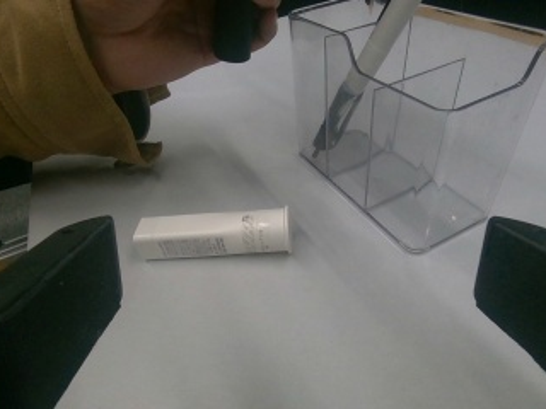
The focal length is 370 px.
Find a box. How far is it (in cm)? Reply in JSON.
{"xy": [449, 128], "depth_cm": 14.9}
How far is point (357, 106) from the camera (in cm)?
19.2
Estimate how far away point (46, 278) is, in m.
0.063
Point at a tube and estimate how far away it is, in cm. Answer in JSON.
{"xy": [212, 234], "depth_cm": 20.3}
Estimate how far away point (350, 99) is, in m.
0.195
